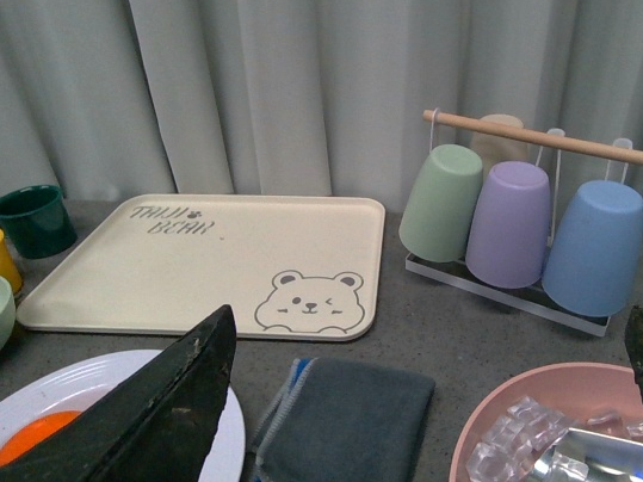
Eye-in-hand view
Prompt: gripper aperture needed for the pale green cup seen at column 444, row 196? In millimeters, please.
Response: about 67 millimeters

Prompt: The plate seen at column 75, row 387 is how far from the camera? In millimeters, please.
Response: about 400 millimeters

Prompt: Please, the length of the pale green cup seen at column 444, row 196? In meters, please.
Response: about 0.124 meters

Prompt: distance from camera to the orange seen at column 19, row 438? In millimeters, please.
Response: about 341 millimeters

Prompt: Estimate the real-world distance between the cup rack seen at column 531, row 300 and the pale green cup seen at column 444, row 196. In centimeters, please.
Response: about 14.8 centimeters

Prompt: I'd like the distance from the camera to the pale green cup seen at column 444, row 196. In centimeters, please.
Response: about 46.5 centimeters

